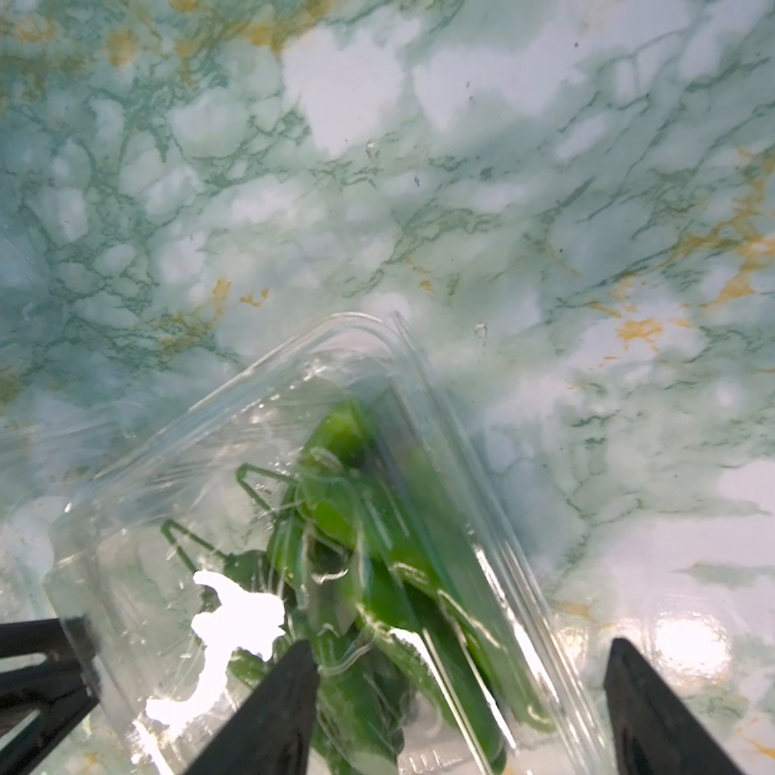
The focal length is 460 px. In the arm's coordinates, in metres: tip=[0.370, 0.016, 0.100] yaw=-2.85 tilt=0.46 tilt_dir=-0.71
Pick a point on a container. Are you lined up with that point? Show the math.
Container: pixel (361, 554)
Where the gripper would land: (504, 526)
Gap right in the picture: about -0.044 m
Gap up in the picture: about -0.001 m
Picture right, in the arm's axes = (cos(yaw), sin(yaw)) = (cos(-2.85), sin(-2.85)) = (-0.958, -0.287)
Picture up, in the arm's axes = (-sin(yaw), cos(yaw)) = (0.287, -0.958)
Move = gap right * picture right + gap up * picture up = -0.044 * (-0.958, -0.287) + (-0.001) * (0.287, -0.958) = (0.042, 0.014) m
Target = tip + move = (0.370, 0.016) + (0.042, 0.014) = (0.412, 0.030) m
Distance to move = sqrt(0.042^2 + 0.014^2) = 0.044 m
Lined up (within 0.02 m)? 0.044 >= 0.02, so no
